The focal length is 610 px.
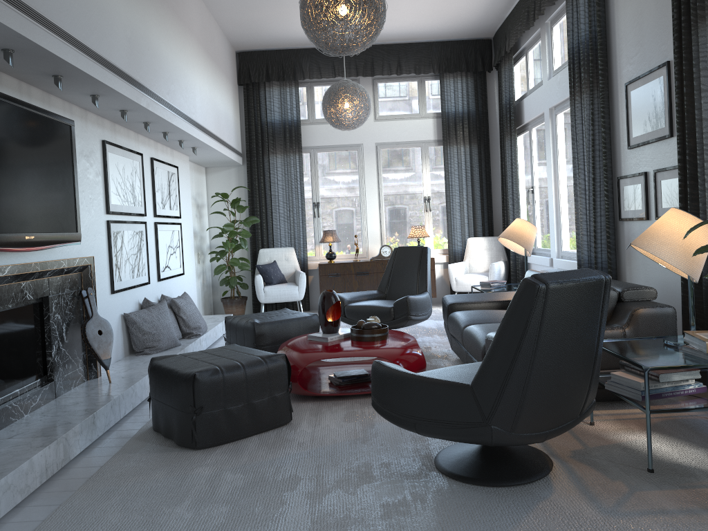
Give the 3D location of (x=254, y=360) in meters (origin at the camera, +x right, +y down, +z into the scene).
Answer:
(-0.51, 0.61, 3.10)

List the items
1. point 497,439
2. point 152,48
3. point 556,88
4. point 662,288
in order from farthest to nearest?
point 556,88 → point 152,48 → point 662,288 → point 497,439

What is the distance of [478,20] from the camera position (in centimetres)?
699

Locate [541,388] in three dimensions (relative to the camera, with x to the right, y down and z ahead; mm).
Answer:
(648, 513, 2122)

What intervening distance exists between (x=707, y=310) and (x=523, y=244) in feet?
6.30

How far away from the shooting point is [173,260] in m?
5.83

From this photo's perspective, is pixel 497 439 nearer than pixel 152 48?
Yes

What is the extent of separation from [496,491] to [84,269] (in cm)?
279

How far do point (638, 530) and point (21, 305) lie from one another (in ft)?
9.70

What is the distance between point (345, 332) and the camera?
156 inches

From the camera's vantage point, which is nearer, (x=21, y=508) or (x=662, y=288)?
(x=21, y=508)

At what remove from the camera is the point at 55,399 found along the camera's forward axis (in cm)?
338

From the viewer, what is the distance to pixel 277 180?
7.68m

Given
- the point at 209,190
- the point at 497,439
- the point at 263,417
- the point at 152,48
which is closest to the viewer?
the point at 497,439

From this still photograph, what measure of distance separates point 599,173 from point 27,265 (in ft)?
12.9

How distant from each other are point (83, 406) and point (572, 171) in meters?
4.48

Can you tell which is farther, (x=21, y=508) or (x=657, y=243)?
(x=657, y=243)

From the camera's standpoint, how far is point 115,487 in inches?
98.3

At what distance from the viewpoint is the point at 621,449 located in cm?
262

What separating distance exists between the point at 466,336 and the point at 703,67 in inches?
78.7

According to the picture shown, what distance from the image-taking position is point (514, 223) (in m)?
5.26

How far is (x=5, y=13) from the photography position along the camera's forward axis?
96.1 inches

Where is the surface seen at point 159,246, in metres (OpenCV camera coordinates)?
(-1.72, 0.05, 5.41)
